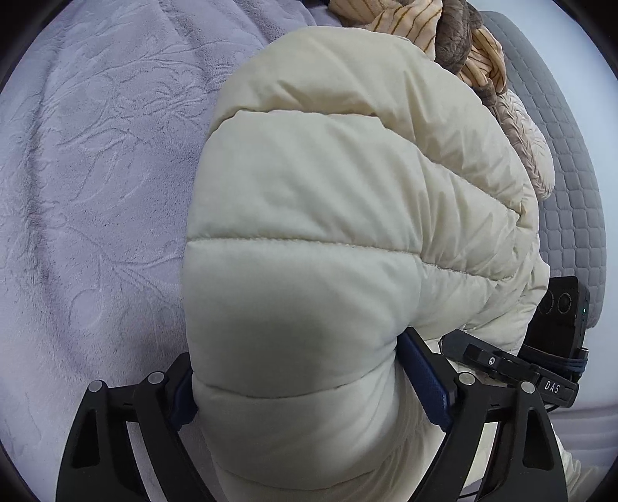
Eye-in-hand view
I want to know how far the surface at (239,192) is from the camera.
approx. 6 centimetres
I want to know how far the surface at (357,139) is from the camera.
approx. 7 centimetres
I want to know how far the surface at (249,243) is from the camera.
approx. 6 centimetres
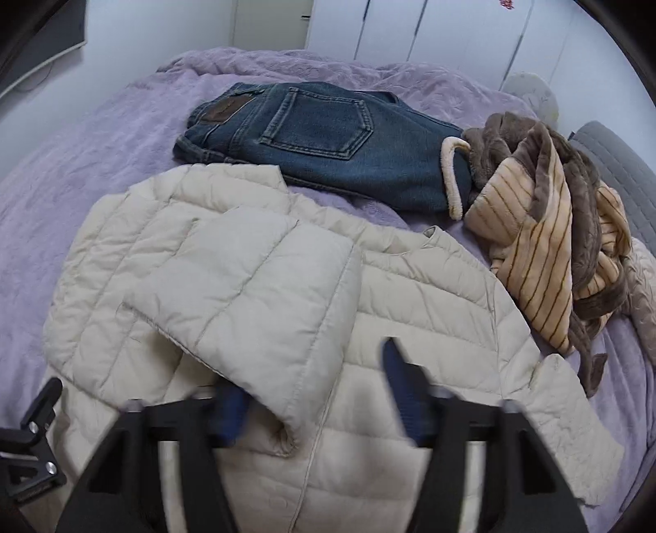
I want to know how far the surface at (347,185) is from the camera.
approx. 28 centimetres
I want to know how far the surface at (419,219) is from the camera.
approx. 30 centimetres
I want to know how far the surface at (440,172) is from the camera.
approx. 28 centimetres
